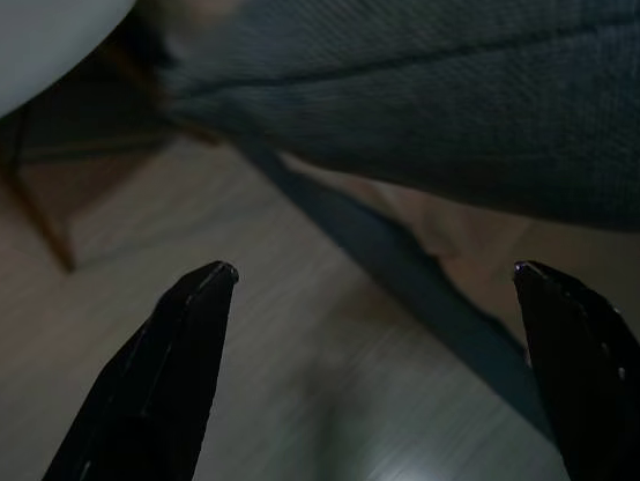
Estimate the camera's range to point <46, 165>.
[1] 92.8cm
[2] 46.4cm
1
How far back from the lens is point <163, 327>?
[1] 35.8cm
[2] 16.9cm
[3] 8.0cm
3
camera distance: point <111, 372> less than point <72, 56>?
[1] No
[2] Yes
2
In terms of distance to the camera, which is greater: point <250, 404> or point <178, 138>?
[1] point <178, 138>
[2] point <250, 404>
1
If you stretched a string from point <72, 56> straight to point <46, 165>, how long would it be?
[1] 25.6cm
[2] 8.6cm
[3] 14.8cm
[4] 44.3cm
4
